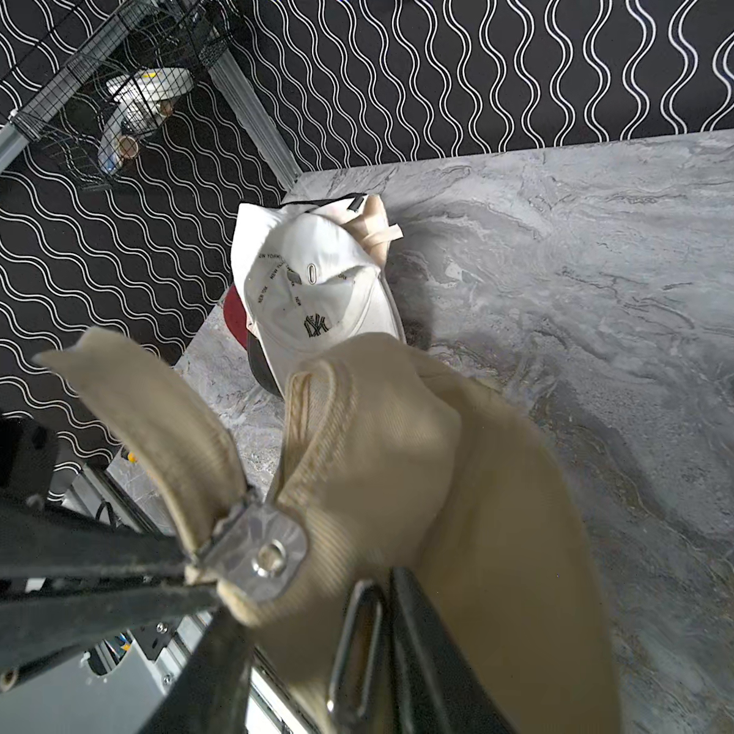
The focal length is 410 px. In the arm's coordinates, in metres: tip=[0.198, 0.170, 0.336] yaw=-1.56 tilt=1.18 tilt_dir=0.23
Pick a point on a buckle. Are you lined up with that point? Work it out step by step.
Buckle: pixel (260, 554)
Where the gripper would land if it went straight down: (329, 593)
Gap right in the image ≈ -0.011 m
Gap up in the image ≈ 0.006 m
Image right, in the arm's axes = (cos(yaw), sin(yaw)) = (cos(-1.56), sin(-1.56)) = (0.011, -1.000)
Image up, in the arm's axes = (-sin(yaw), cos(yaw)) = (1.000, 0.011)
Move = gap right * image right + gap up * image up = -0.011 * (0.011, -1.000) + 0.006 * (1.000, 0.011) = (0.006, 0.011) m
Target = tip + move = (0.198, 0.170) + (0.006, 0.011) = (0.204, 0.181) m
Length of the move = sqrt(0.006^2 + 0.011^2) = 0.013 m
Lined up (within 0.02 m)? 0.013 < 0.02, so yes
